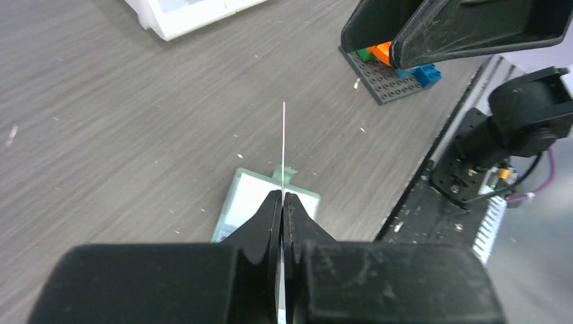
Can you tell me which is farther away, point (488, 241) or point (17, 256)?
point (488, 241)
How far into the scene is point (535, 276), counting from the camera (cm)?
38.8
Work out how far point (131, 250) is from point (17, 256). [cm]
32.9
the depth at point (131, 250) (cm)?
3.4
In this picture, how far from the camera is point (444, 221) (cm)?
39.2
